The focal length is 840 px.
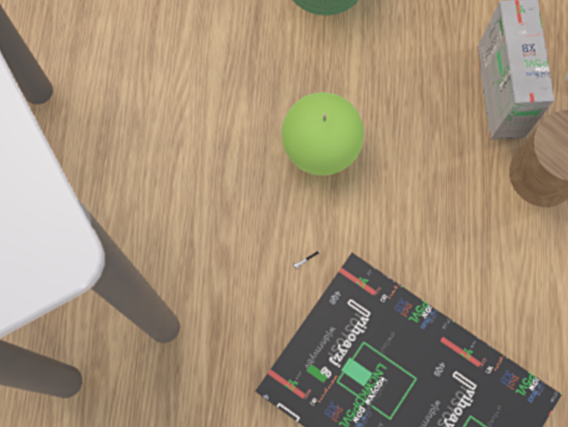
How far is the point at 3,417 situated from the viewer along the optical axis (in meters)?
0.640

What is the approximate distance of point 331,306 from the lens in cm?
65.1

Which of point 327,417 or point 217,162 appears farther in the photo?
point 217,162

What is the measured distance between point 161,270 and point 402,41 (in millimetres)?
283

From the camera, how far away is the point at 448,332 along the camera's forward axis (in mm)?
646

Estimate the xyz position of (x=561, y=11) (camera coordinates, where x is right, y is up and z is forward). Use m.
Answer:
(0.242, 0.176, 0.732)

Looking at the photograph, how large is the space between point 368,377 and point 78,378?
22.0 centimetres

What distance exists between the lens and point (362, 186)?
689mm

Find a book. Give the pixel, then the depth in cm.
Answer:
(408,393), 63.4 cm

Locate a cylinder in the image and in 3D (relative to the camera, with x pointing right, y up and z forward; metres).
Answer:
[558,157], at (0.204, 0.041, 0.622)

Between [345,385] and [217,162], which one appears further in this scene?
[217,162]

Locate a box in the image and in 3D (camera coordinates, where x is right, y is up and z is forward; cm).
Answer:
(514, 69), at (17.4, 10.8, 63.1)

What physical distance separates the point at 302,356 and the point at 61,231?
1.069 feet

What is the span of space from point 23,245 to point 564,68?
526mm

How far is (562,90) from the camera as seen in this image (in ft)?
2.337

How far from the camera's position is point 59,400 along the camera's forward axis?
64.4 cm

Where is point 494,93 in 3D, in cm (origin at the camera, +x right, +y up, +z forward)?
(17.0, 9.7, 67.6)

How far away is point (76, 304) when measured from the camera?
2.176 ft

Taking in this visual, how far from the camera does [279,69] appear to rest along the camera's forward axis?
0.717 meters
